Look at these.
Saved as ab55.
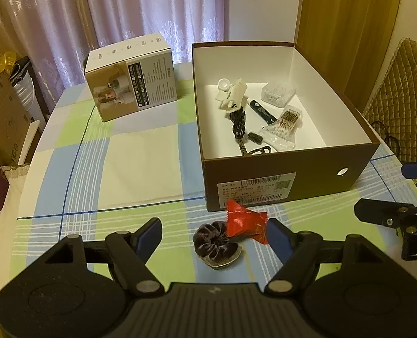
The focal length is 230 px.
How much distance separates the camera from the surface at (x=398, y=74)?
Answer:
roughly 58.8 cm
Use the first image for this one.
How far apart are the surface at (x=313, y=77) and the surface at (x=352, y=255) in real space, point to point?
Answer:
roughly 42.8 cm
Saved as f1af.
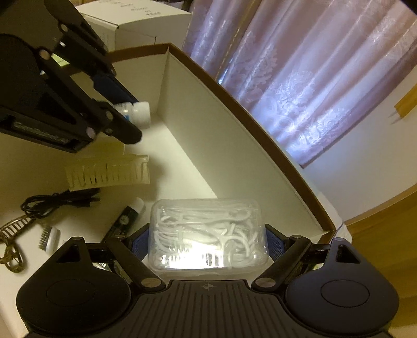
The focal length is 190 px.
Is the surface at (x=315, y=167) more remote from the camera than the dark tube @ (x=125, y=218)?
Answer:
yes
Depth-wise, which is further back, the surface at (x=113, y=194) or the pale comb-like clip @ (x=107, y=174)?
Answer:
the surface at (x=113, y=194)
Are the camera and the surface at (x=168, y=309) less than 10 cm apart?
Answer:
yes
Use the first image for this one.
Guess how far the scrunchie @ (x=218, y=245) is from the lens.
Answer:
roughly 26.1 cm
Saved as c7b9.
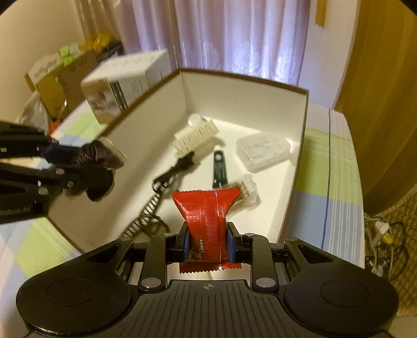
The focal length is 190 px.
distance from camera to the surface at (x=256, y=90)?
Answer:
roughly 30.8 cm
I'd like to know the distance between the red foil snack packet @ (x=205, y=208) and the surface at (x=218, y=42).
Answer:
roughly 136.6 cm
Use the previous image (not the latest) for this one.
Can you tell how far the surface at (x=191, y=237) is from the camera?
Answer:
roughly 12.1 cm
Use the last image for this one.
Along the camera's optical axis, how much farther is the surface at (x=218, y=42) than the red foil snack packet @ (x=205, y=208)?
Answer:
roughly 96.4 cm
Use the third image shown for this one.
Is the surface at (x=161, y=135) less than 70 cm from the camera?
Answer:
yes
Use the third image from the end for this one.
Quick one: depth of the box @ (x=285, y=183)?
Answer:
roughly 28.4 cm
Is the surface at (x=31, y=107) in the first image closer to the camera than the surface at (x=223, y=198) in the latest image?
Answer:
no
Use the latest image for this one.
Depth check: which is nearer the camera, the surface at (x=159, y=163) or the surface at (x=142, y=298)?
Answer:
the surface at (x=142, y=298)
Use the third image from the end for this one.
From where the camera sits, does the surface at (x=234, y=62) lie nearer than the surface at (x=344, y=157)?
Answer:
no
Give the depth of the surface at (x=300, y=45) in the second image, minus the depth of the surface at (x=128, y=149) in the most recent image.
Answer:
51.4 cm
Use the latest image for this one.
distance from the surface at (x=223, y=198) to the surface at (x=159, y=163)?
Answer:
roughly 24.1 cm
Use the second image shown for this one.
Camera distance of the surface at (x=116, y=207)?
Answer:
roughly 19.5 cm
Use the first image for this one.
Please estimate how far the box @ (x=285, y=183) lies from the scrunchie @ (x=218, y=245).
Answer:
roughly 11.7 cm
